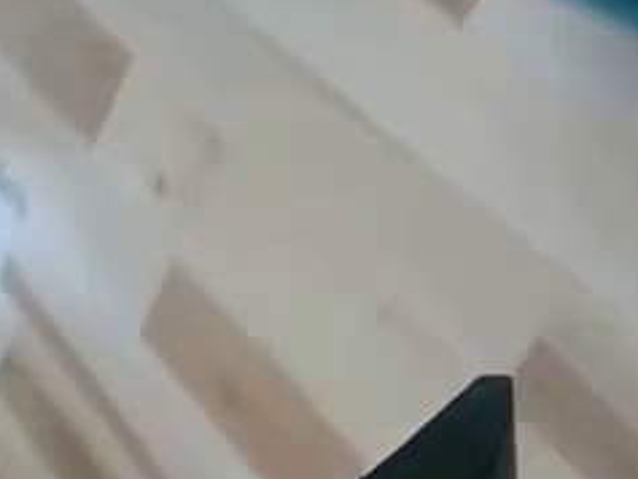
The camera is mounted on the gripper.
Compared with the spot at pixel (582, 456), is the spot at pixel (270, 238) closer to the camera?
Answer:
No
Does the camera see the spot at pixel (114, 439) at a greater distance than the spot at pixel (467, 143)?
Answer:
Yes
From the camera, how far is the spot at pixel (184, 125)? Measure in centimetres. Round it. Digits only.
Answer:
37
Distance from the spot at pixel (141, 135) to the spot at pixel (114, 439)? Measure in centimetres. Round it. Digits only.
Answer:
13
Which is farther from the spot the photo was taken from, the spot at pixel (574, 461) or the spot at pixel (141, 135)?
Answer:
spot at pixel (141, 135)
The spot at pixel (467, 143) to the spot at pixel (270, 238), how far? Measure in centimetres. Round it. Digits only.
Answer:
9
